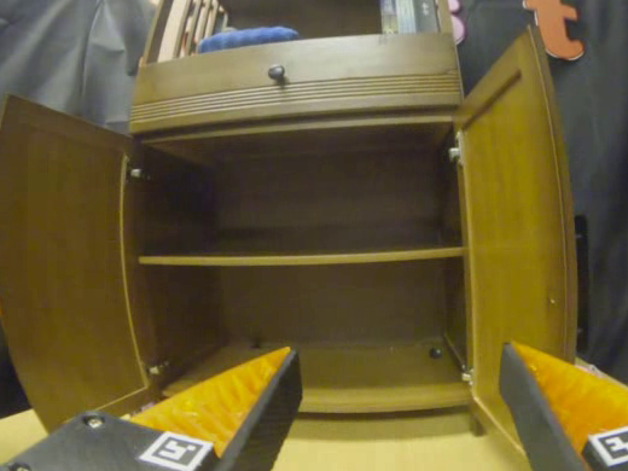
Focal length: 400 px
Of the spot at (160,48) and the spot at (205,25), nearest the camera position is the spot at (160,48).
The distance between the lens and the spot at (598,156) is 82.6 centimeters.
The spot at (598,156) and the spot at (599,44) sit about 45.0 centimeters from each other.
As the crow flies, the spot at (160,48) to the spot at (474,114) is 59.7 centimeters.
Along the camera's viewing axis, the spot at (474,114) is 43.4 centimeters out.
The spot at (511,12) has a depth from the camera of 86.7 centimeters.
